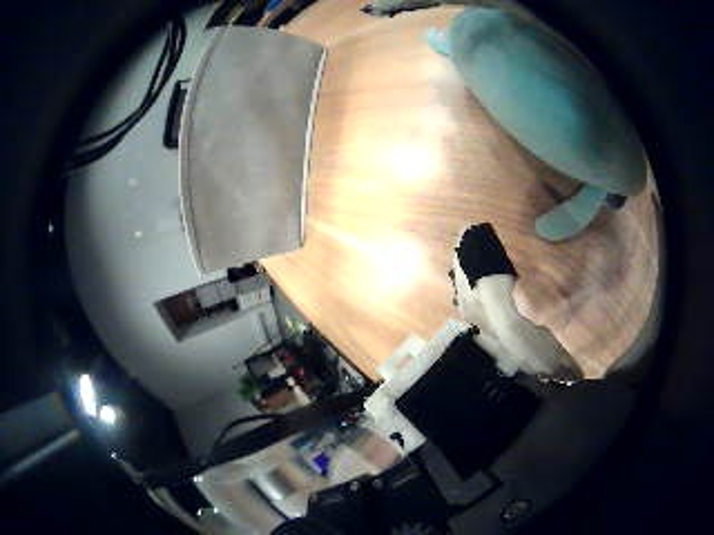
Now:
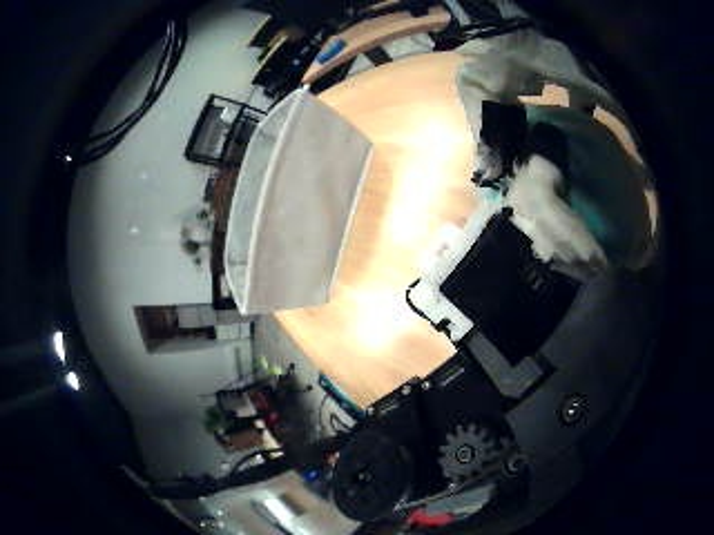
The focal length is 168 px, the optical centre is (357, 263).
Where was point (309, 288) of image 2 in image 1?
[271, 233]
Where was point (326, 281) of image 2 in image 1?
[293, 222]
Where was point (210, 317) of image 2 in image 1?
[229, 290]
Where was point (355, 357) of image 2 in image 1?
[342, 311]
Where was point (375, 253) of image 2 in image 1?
[342, 168]
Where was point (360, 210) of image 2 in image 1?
[319, 122]
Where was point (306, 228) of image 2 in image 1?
[245, 157]
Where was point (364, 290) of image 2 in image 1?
[337, 224]
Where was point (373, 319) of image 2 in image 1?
[352, 261]
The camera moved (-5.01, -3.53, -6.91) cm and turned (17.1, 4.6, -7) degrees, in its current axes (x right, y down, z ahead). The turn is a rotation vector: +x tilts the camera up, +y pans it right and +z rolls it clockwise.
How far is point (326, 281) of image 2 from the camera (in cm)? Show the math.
Match in image 1: (293, 222)
Lens distortion: small
Corrected for the turn = (293, 222) rotated by (-17.1, -4.6, 7) degrees = (282, 264)
Disparity in x = 282 - 326 = -44 px
Pixels from centre = 282 - 357 = -75 px
Depth = (focal length * move right - pixels from centre * move ahead) / disparity = (168 * (-5.01) - (-75) * (-6.91)) / (-44) = (-841.68 - 518.25) / (-44) = -1359.93 / (-44) = 30.9 cm
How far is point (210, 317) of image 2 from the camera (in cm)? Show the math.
Match in image 1: (229, 290)
Lens distortion: too large to triangulate
Depth by eye ≈ 199.9 cm
